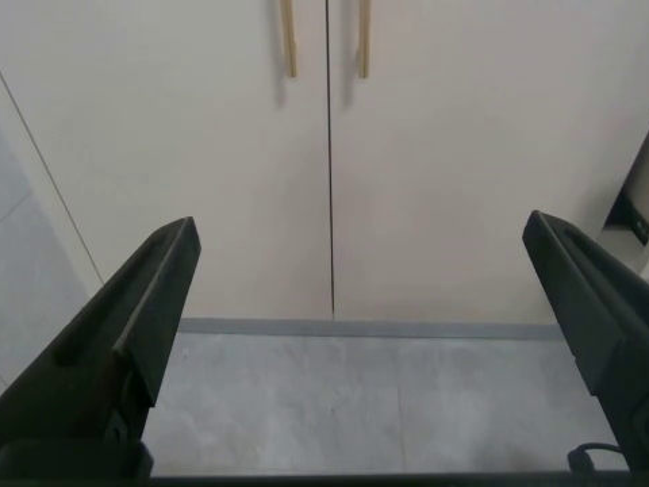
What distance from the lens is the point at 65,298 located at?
69.9 cm

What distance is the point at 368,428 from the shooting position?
743 mm

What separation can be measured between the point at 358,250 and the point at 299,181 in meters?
0.150

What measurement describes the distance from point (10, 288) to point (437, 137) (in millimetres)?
608

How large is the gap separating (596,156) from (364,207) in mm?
310

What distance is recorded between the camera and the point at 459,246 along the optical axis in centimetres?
67.0

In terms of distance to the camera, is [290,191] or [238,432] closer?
[290,191]

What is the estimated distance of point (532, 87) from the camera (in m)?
0.509

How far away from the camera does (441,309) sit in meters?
0.763

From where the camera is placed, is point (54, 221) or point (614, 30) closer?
point (614, 30)

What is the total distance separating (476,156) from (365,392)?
1.508 feet

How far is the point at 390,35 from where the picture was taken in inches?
18.96

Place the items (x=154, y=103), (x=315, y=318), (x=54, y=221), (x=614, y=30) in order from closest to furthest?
1. (x=614, y=30)
2. (x=154, y=103)
3. (x=54, y=221)
4. (x=315, y=318)

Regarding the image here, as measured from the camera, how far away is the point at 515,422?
743mm

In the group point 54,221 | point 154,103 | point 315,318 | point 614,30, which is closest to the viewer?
point 614,30

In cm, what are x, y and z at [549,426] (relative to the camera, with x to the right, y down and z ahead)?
(38.6, 31.4, 73.5)

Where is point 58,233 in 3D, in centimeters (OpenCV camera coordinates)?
(-41.2, -1.5, 68.3)

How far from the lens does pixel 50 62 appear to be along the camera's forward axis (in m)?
0.521

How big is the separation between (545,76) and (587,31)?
0.057 meters

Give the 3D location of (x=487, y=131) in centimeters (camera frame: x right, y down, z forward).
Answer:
(20.4, -13.9, 54.7)

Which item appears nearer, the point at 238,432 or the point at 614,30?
the point at 614,30

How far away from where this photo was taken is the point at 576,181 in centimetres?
58.6

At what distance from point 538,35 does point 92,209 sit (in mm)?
629
